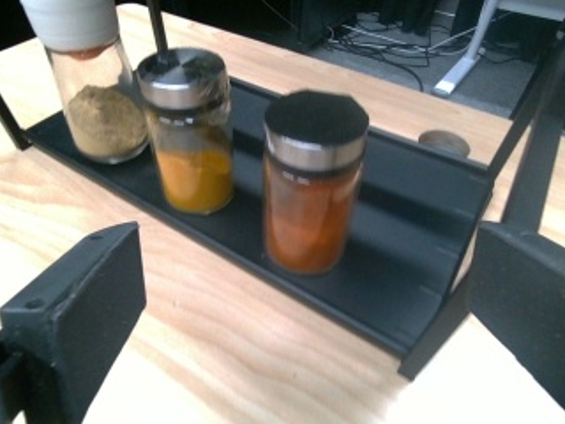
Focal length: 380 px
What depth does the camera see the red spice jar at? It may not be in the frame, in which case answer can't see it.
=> 0.20 m
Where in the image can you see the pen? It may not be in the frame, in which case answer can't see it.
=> can't see it
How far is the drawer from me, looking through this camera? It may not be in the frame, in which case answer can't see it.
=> can't see it
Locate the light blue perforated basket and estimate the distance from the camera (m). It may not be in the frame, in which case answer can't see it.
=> can't see it
